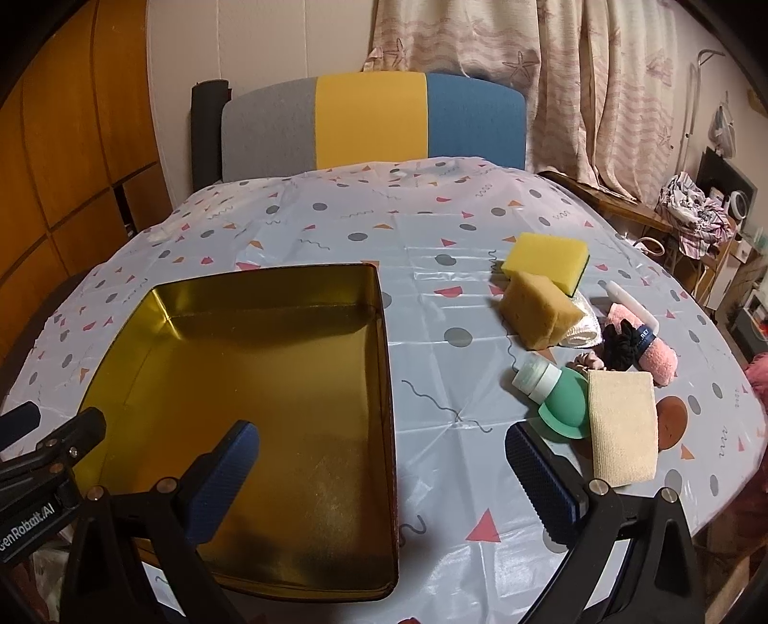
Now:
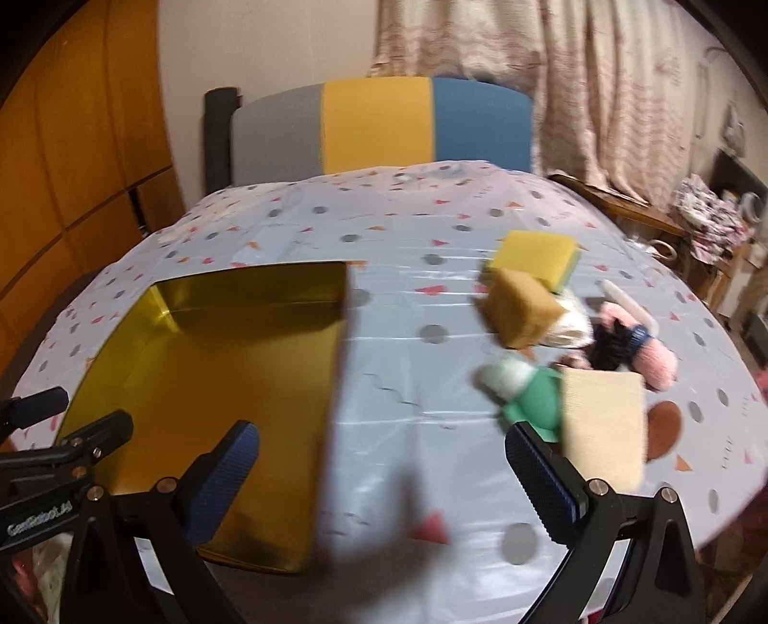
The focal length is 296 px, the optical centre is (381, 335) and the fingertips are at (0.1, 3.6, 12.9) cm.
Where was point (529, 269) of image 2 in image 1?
[546, 273]
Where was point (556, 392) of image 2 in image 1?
[582, 393]
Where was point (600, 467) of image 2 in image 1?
[623, 459]
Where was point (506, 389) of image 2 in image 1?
[536, 391]
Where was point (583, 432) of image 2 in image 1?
[608, 429]
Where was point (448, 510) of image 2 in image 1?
[497, 510]
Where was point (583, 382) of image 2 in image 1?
[605, 383]
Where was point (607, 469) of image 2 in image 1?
[629, 460]
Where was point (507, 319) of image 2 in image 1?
[527, 321]
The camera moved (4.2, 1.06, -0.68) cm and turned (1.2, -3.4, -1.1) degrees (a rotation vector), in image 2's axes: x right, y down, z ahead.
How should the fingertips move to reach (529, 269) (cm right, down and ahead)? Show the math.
Match in image 1: (546, 273)
Lens distortion: too large to triangulate
Depth ≈ 29.7 cm
Right of the camera ≈ 16.7 cm
Down from the camera ≈ -7.4 cm
From the fingertips = (right, down, depth) - fingertips = (16.7, -7.4, 29.7) - (0.1, 3.6, 12.9) = (16.6, -11.0, 16.8) cm
Between the fingers? no
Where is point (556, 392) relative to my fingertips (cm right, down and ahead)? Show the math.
Match in image 1: (582, 393)
Lens distortion: too large to triangulate
Depth ≈ 19.6 cm
Right of the camera ≈ 13.5 cm
Down from the camera ≈ 4.4 cm
From the fingertips = (right, down, depth) - fingertips = (13.5, 4.4, 19.6) - (0.1, 3.6, 12.9) = (13.4, 0.8, 6.7) cm
Between the fingers? no
